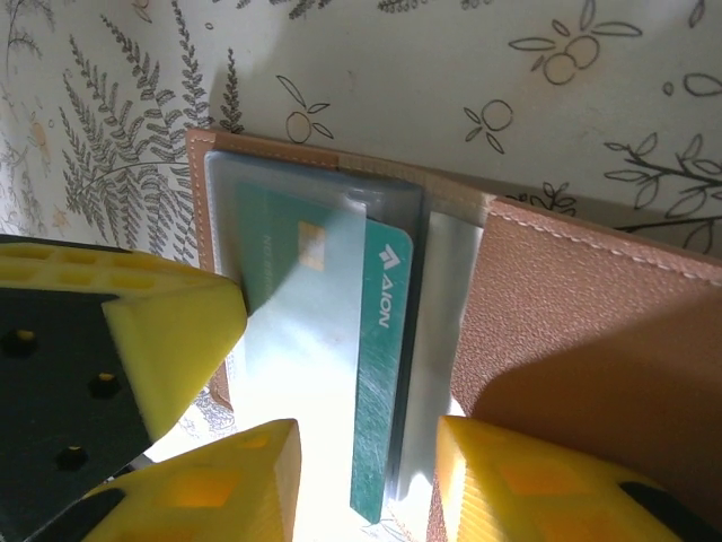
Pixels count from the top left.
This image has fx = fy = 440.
Q1. Who is nearer to the camera, the spot at pixel x=371, y=254 or the spot at pixel x=313, y=435?
A1. The spot at pixel x=371, y=254

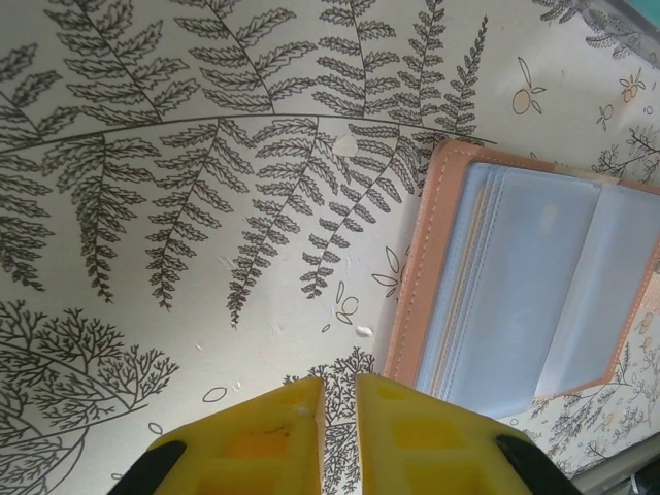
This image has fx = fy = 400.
Q2. Who is nearer to the camera, the spot at pixel x=536, y=233 or the spot at pixel x=135, y=276?
A2. The spot at pixel x=135, y=276

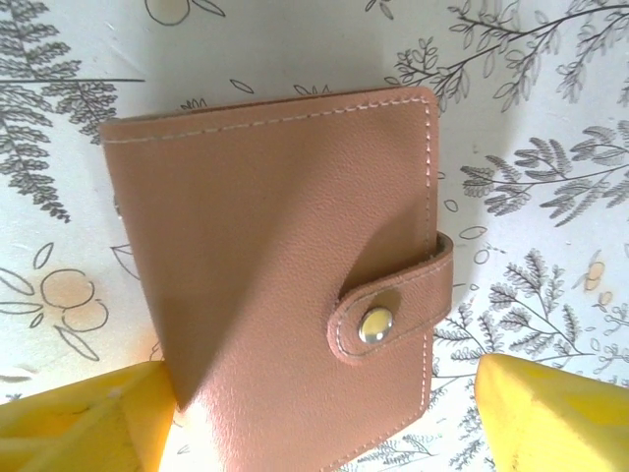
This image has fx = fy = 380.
Q3. Who is nearer to the camera, the spot at pixel x=600, y=206 or the spot at pixel x=433, y=36?
A3. The spot at pixel x=433, y=36

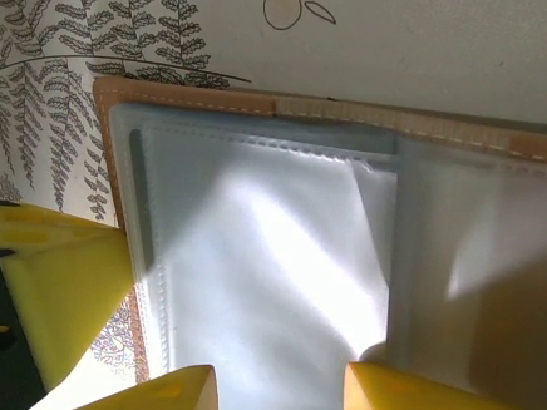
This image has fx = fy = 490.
Q4. Who is nearer to the camera, the spot at pixel x=52, y=85 or the spot at pixel x=361, y=344?
A4. The spot at pixel x=361, y=344

